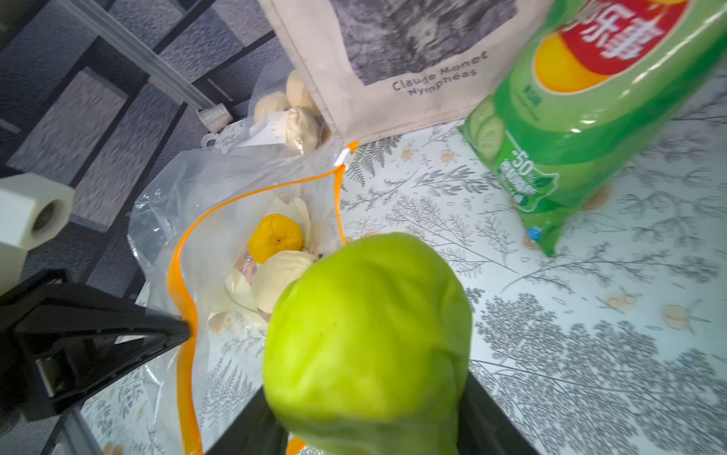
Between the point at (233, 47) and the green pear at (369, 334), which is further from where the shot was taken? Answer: The point at (233, 47) lies farther out.
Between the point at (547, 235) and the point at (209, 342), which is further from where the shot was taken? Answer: The point at (209, 342) lies farther out.
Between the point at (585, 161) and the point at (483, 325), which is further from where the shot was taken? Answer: The point at (483, 325) lies farther out.
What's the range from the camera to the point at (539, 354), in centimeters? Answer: It's roughly 19.6 centimetres from the lens.
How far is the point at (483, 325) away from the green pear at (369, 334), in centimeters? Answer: 19.7 centimetres or so.
